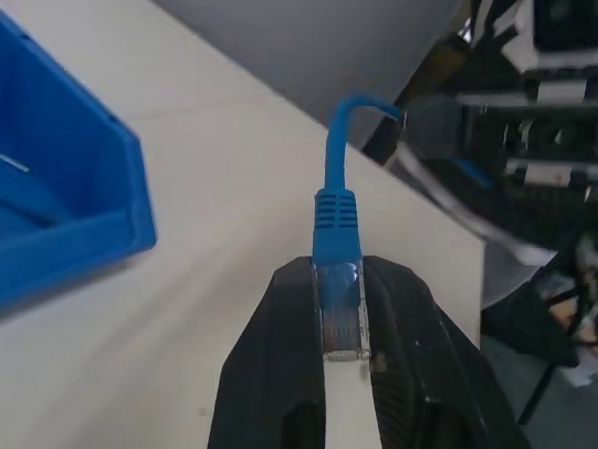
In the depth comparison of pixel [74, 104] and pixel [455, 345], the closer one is pixel [455, 345].
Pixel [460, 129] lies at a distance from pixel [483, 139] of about 11 millimetres.
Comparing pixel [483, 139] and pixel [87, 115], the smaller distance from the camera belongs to pixel [483, 139].
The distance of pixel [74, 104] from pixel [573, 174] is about 256 millimetres.
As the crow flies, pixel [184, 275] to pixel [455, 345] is 243 millimetres.
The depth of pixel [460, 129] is 184 millimetres.
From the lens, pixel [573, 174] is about 173 millimetres away.
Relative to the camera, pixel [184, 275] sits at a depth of 287 millimetres.
